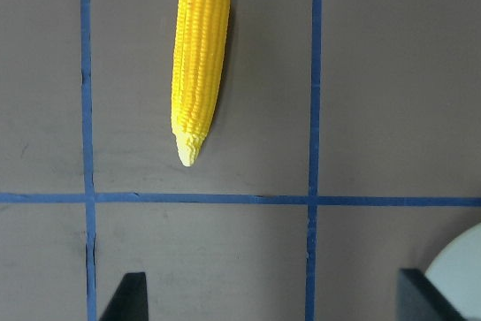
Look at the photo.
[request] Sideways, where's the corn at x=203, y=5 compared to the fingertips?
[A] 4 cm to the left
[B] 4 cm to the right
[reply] A
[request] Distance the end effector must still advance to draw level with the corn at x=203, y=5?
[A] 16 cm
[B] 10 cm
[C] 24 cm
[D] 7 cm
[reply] C
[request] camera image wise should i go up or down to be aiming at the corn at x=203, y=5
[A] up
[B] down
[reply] A
